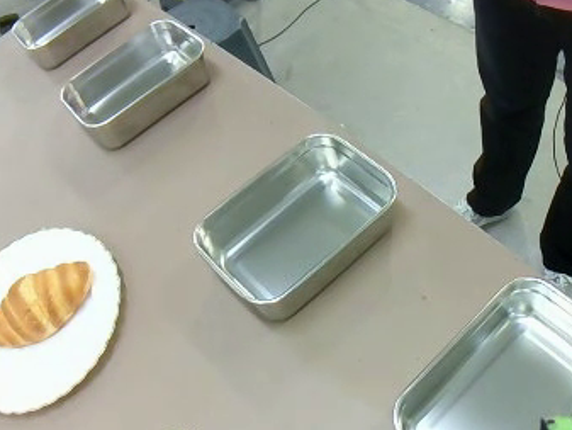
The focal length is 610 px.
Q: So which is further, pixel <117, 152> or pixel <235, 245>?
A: pixel <117, 152>
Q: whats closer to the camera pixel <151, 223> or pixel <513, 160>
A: pixel <151, 223>
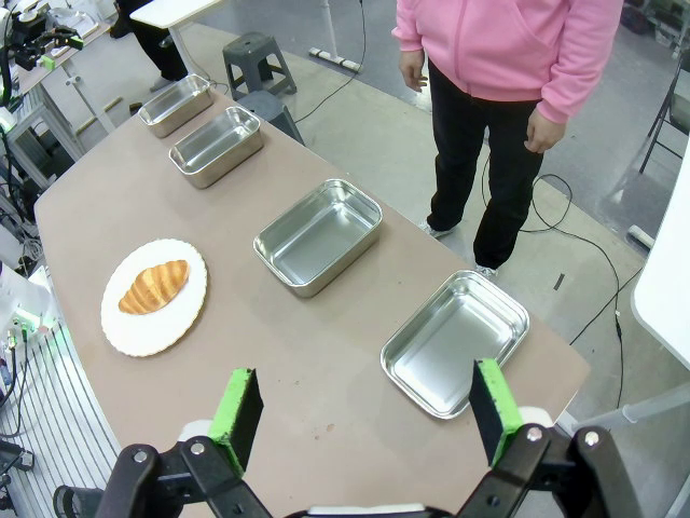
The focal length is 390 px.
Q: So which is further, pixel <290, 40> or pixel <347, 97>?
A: pixel <290, 40>
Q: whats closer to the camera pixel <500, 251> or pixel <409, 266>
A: pixel <409, 266>
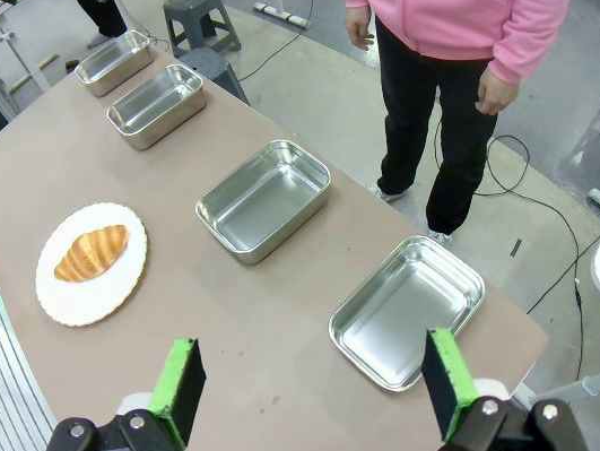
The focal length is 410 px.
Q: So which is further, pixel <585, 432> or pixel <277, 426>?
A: pixel <585, 432>
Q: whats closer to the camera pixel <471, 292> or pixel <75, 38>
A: pixel <471, 292>
